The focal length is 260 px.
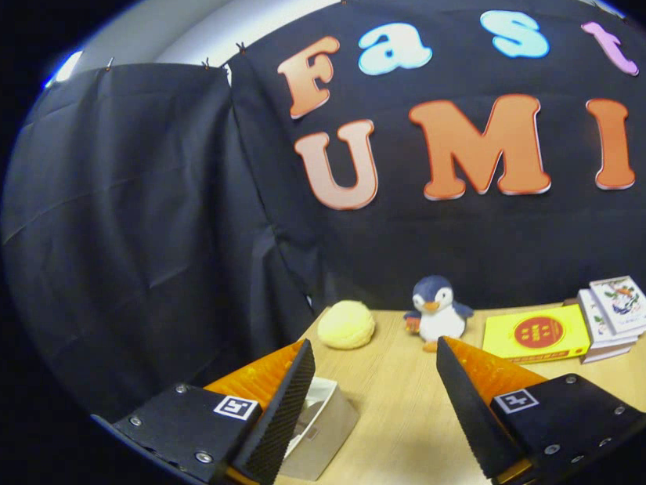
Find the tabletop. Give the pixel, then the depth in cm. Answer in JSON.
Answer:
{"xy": [405, 416], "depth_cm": 40.2}

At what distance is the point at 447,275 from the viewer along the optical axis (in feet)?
2.467

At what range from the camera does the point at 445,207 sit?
0.668 metres

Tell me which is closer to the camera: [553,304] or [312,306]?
[553,304]

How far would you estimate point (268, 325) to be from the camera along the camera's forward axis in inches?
41.43

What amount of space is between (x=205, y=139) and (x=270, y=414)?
1.121 m

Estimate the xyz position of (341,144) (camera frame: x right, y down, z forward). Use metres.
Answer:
(0.048, -0.370, 0.792)

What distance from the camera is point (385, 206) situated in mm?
791

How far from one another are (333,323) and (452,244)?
43.6cm

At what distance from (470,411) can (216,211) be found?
3.430ft

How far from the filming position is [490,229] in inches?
23.99

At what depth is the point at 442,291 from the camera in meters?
0.535

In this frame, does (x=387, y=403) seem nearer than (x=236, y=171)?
Yes

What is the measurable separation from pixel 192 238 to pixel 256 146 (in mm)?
505

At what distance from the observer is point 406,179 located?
708mm

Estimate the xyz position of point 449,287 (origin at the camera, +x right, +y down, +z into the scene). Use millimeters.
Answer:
(296, 125, 547)

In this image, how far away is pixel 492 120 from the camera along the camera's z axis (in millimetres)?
482

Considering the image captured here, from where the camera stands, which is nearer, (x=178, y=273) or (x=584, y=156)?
(x=584, y=156)
